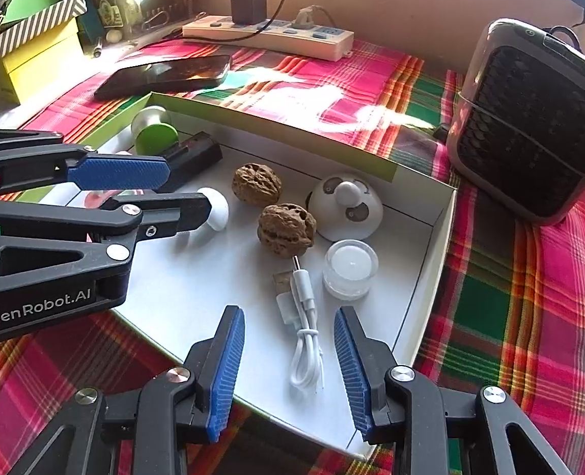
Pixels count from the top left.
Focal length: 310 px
Q1. Along the camera's depth axis, how much farther is the spot at pixel (222, 40) than the spot at pixel (406, 375)? In inches, please.
A1. 11.8

Q2. What's the z-distance of the spot at pixel (393, 99) from the camera? In inches, please.
A2. 11.4

Q3. Check the photo: how much farther is the spot at pixel (368, 12) than the spot at pixel (320, 178)? In inches, please.
A3. 7.4

Q4. Is the spot at pixel (244, 89) nearer than 23 inches to the camera or not? Yes or no?
A4. Yes.

Q5. Is the spot at pixel (458, 205) nearer than 3 inches to the camera or not? Yes or no?
A5. No.

